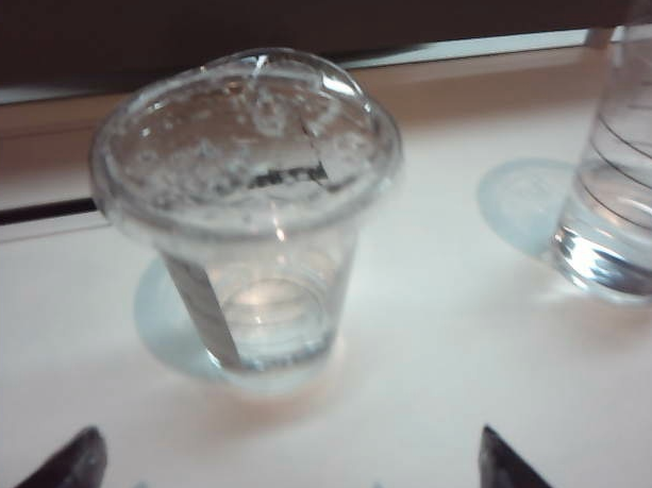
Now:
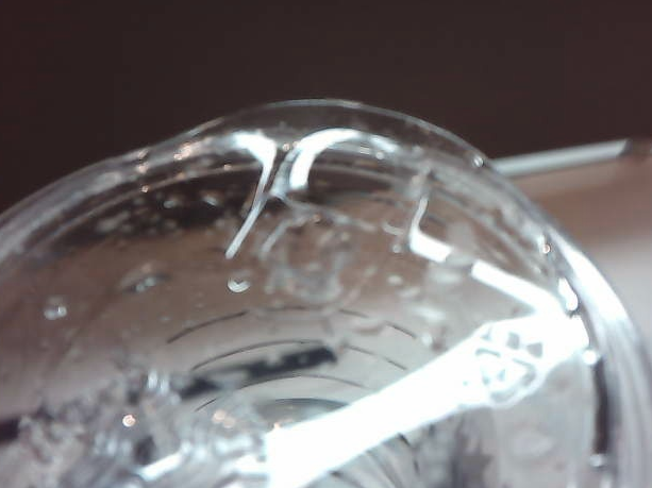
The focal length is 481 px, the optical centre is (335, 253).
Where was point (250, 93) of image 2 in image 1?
out of view
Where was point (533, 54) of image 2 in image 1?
out of view
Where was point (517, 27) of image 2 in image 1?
out of view
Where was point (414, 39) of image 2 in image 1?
out of view
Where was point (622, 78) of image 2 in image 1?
out of view
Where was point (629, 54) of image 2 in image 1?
out of view
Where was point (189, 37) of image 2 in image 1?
out of view
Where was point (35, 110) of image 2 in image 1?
out of view
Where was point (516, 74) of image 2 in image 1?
out of view
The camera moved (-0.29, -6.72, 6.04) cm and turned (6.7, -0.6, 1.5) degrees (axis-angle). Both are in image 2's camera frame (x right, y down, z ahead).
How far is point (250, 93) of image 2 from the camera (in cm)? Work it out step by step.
Match in image 1: out of view, so can't triangulate
Depth ≈ 28.8 cm
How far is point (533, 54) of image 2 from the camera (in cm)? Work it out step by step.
Match in image 1: out of view, so can't triangulate
Depth ≈ 32.2 cm
